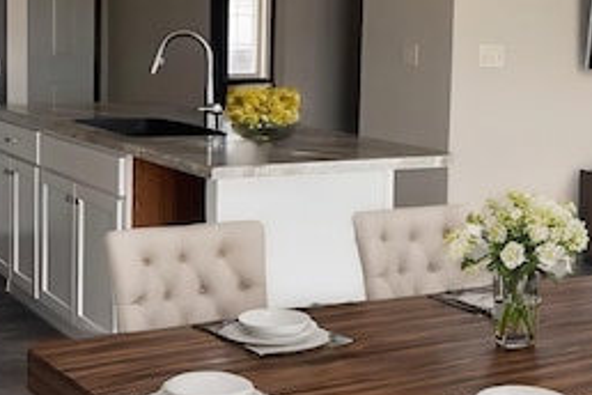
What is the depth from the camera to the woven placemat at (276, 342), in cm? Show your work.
Opposite edges: (203, 331), (352, 340)
Real size across the view ~ 28.9 cm
Size in the image = sqrt((352 - 203)**2 + (340 - 331)**2) = 149 px
Focal length ~ 1110 px
Depth = focal length * real size / size in the image = 1110 * 28.9 / 149 = 215.3 cm
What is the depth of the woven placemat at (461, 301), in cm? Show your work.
Opposite edges: (432, 293), (494, 309)
Real size across the view ~ 14.4 cm
Size in the image = sqrt((494 - 432)**2 + (309 - 293)**2) = 64 px
Depth = focal length * real size / size in the image = 1110 * 14.4 / 64 = 249.8 cm
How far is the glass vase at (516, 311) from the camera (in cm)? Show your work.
Opposite edges: (516, 274), (516, 349)
Real size across the view ~ 14.3 cm
Size in the image = 349 - 274 = 75 px
Depth = focal length * real size / size in the image = 1110 * 14.3 / 75 = 211.6 cm
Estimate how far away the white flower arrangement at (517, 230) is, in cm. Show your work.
Opposite edges: (447, 233), (577, 262)
Real size across the view ~ 24.9 cm
Size in the image = sqrt((577 - 447)**2 + (262 - 233)**2) = 133 px
Depth = focal length * real size / size in the image = 1110 * 24.9 / 133 = 207.8 cm
